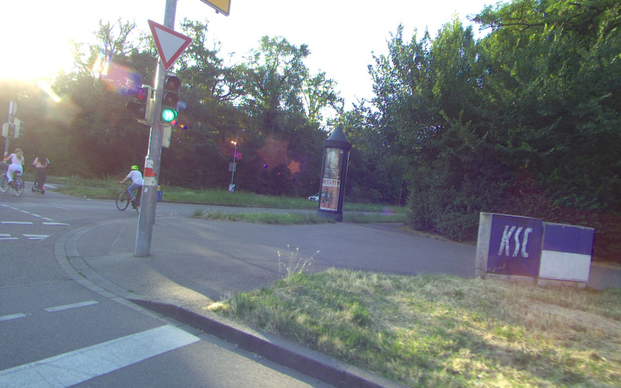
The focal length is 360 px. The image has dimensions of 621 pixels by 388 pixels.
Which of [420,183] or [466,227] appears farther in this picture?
[420,183]

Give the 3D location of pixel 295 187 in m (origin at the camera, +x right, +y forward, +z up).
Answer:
(-2.40, 58.04, 1.02)

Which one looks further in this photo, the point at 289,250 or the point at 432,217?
the point at 432,217

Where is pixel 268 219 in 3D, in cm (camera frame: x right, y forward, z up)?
(-169, 1462, -100)

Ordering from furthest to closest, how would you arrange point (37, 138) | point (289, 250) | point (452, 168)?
1. point (37, 138)
2. point (452, 168)
3. point (289, 250)

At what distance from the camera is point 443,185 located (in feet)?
50.5

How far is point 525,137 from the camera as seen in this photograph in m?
13.9

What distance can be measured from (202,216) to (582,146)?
46.1 ft

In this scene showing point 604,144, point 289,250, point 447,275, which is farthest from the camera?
point 604,144

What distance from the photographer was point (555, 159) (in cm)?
1271

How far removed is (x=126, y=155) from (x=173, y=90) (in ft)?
119

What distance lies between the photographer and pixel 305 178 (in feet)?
201

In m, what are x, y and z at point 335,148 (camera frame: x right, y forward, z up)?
(1.40, 20.48, 2.45)

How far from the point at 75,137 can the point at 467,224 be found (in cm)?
3496

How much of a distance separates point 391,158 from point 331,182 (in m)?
4.00

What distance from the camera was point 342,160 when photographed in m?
20.6

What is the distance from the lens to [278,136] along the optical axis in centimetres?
5720

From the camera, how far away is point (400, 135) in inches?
714

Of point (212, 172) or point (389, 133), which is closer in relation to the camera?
point (389, 133)

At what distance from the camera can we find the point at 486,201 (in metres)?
14.1

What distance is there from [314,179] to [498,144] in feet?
161

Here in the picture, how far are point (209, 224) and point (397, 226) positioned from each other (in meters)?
13.8

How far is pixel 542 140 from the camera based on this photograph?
42.6 ft
